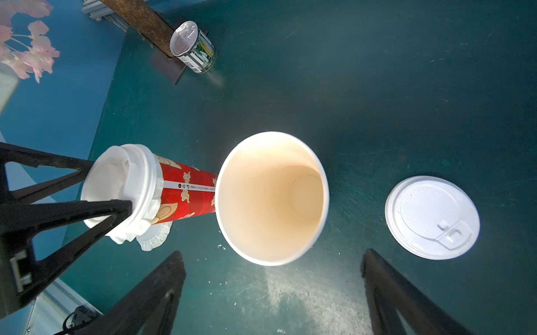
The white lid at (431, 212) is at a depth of 0.221 meters.
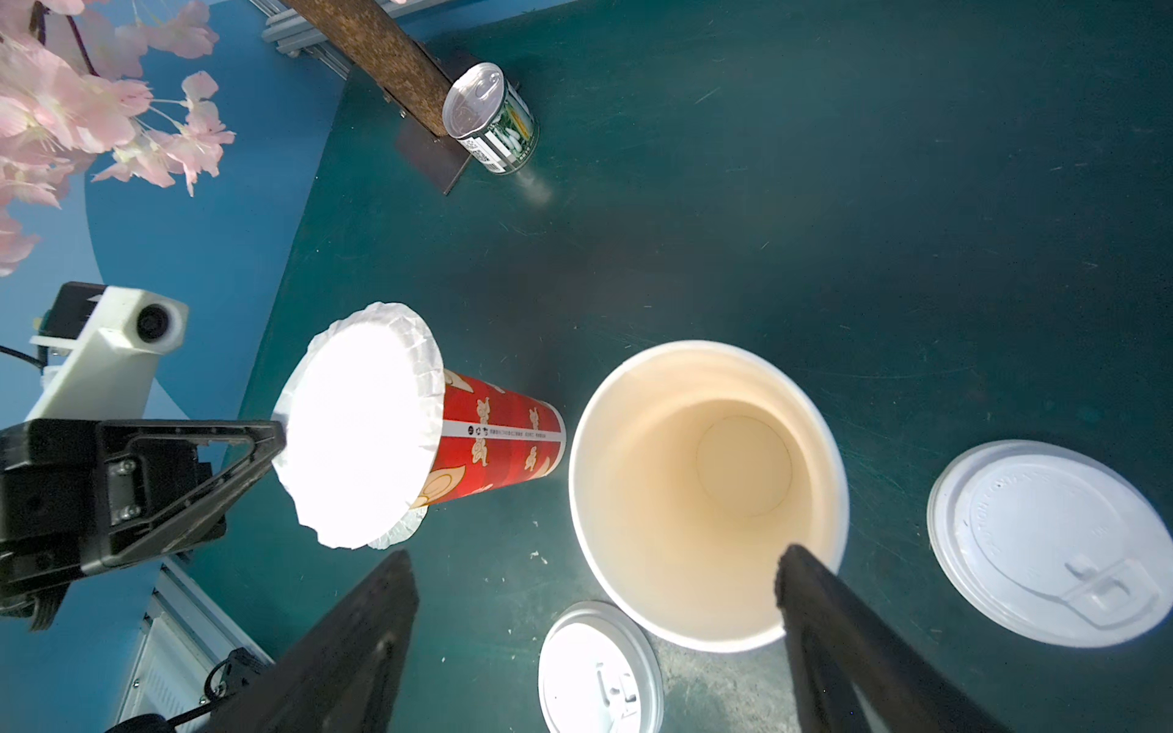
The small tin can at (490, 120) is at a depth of 0.382 meters.
